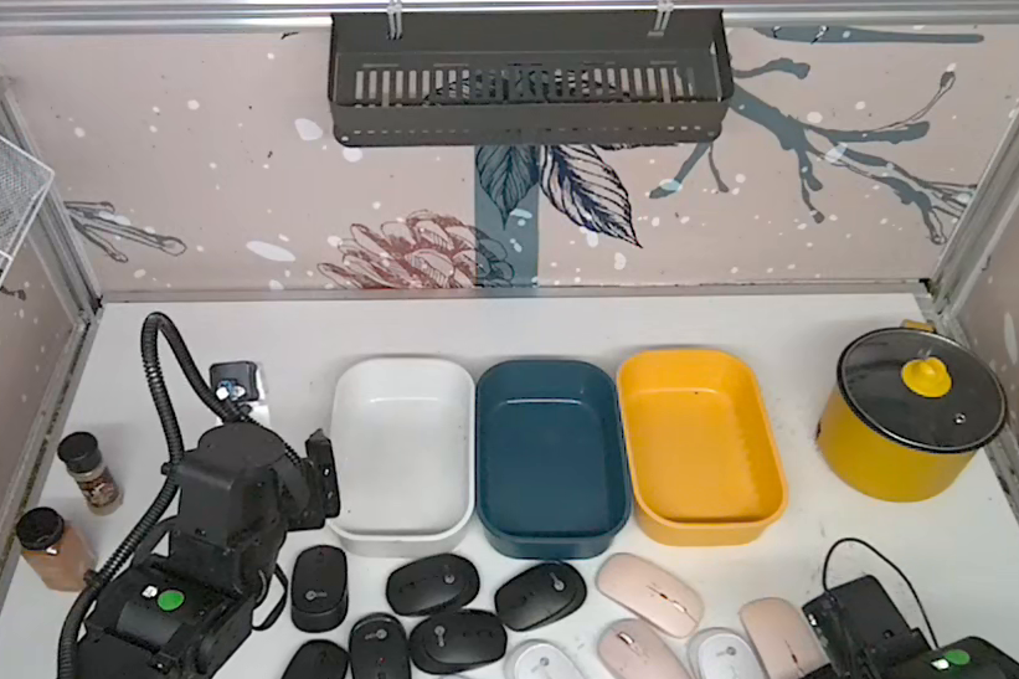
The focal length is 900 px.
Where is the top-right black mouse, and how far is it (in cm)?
(546, 593), 92.1 cm
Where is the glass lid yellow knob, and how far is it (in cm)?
(925, 385), 95.2 cm
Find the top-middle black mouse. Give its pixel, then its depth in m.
(437, 581), 0.932 m
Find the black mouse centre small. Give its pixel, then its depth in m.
(382, 669), 0.872 m
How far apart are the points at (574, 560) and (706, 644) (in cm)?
16.0
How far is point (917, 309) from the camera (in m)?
1.221
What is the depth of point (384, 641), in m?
0.889
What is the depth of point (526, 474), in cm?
103.6
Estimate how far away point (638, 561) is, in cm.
97.2
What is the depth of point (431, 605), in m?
0.927
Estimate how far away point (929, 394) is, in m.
0.949
